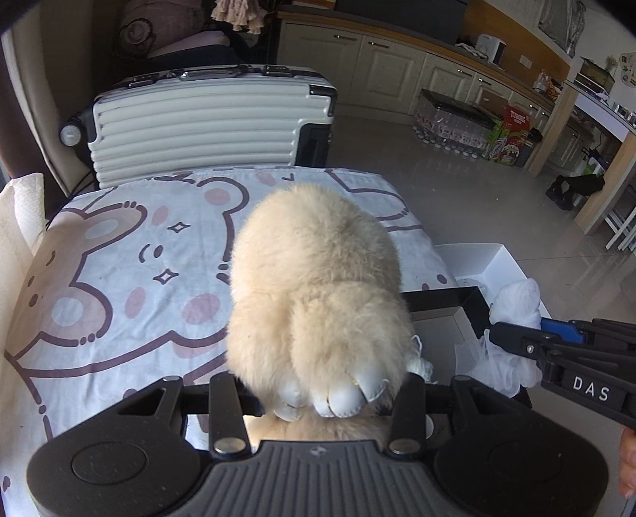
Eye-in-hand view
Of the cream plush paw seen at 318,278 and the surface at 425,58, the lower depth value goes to the cream plush paw seen at 318,278.
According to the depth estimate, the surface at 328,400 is 8.9 cm from the camera.
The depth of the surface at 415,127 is 133.6 cm.
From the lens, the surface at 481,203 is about 101.3 cm away.
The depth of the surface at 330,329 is 9.2 cm.
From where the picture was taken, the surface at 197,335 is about 32.6 cm away.
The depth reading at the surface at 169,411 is 7.1 cm.
